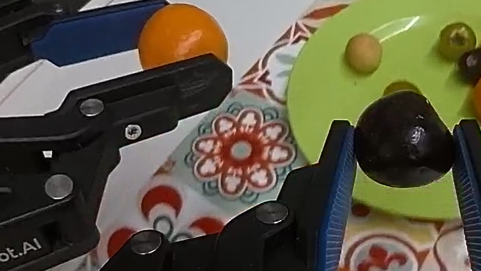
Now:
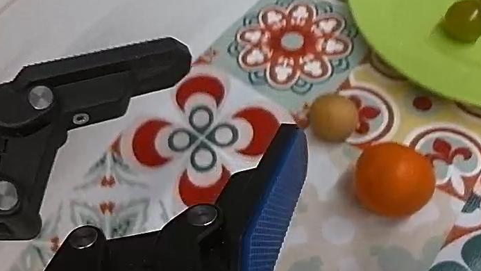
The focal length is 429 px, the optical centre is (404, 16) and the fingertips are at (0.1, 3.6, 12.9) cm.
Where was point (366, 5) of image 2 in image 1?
[305, 113]
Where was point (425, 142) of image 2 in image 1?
[362, 249]
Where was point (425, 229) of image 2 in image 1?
out of view
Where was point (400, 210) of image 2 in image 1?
out of view
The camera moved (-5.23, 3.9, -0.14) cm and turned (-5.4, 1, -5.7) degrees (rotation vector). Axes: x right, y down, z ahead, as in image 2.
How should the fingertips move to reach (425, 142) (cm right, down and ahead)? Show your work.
Match in image 1: (362, 249)
Lens distortion: too large to triangulate
Depth by eye ~ 23.4 cm
Right of the camera ~ 1.2 cm
Down from the camera ~ 7.1 cm
From the fingertips = (right, down, depth) - fingertips = (1.2, 7.1, 23.4) - (0.1, 3.6, 12.9) = (1.1, 3.5, 10.5) cm
If I closed now, would that point be between the fingertips? no
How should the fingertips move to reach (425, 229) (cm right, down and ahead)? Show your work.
Match in image 1: out of view, so can't triangulate
Depth by eye ~ 19.7 cm
Right of the camera ~ 1.1 cm
Down from the camera ~ 10.7 cm
From the fingertips = (right, down, depth) - fingertips = (1.1, 10.7, 19.7) - (0.1, 3.6, 12.9) = (1.0, 7.1, 6.8) cm
If I closed now, would that point be between the fingertips? no
